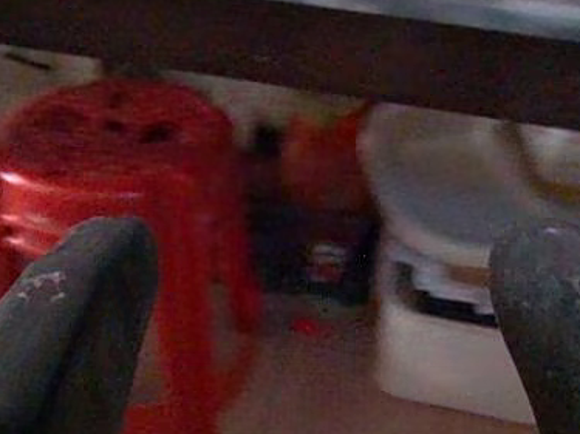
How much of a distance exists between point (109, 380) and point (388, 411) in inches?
40.47

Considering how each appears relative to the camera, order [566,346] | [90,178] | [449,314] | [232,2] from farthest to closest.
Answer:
1. [449,314]
2. [90,178]
3. [232,2]
4. [566,346]

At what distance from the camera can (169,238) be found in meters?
0.689

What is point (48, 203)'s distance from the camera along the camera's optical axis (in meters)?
0.652

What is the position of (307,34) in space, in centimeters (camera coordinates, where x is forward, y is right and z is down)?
(45.7, 1.3, -13.2)

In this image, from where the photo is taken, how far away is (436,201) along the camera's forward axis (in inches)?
38.58

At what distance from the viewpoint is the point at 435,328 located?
0.932 meters

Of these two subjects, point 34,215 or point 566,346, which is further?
point 34,215

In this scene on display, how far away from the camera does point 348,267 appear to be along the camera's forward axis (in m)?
1.193

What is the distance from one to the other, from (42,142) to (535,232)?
68.3 centimetres

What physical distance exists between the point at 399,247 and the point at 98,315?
89.7 cm

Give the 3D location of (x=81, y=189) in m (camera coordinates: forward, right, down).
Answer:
(0.645, -0.213, -0.028)

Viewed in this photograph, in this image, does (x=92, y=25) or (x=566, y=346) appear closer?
(x=566, y=346)

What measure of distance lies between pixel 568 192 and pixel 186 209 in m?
0.667

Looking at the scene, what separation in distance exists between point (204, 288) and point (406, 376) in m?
0.438

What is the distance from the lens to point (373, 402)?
1.054m

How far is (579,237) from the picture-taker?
9.3cm

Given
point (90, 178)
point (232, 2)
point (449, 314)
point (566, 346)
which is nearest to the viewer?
point (566, 346)

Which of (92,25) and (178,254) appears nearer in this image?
(92,25)

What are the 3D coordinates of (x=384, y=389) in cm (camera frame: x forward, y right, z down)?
(107.0, 16.1, 29.6)

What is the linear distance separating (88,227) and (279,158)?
101.6 centimetres

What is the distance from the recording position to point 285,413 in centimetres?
102.3

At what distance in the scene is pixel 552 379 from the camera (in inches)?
3.20
